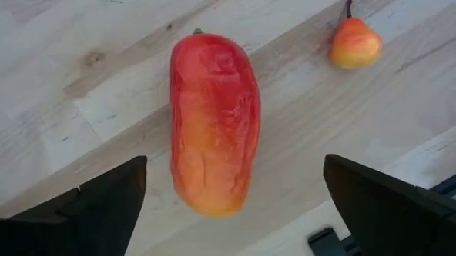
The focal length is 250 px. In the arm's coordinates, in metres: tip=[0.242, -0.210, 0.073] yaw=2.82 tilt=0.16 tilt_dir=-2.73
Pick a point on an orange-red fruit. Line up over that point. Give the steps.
Orange-red fruit: at (215, 101)
Going straight down, the gripper lands at: (222, 139)
Error right in the image ≈ -0.004 m
Error up in the image ≈ 0.022 m
Image right, in the arm's axes = (cos(yaw), sin(yaw)) = (cos(2.82), sin(2.82)) = (-0.949, 0.316)
Image up, in the arm's axes = (-sin(yaw), cos(yaw)) = (-0.316, -0.949)
Move = error right × image right + error up × image up = -0.004 × (-0.949, 0.316) + 0.022 × (-0.316, -0.949) = (-0.003, -0.022) m
New position = tip + move = (0.242, -0.210) + (-0.003, -0.022) = (0.239, -0.232) m
Length of the move = √((-0.003)² + (-0.022)²) = 0.022 m
Already lined up (within 0.02 m)? 0.022 ≥ 0.02, so no
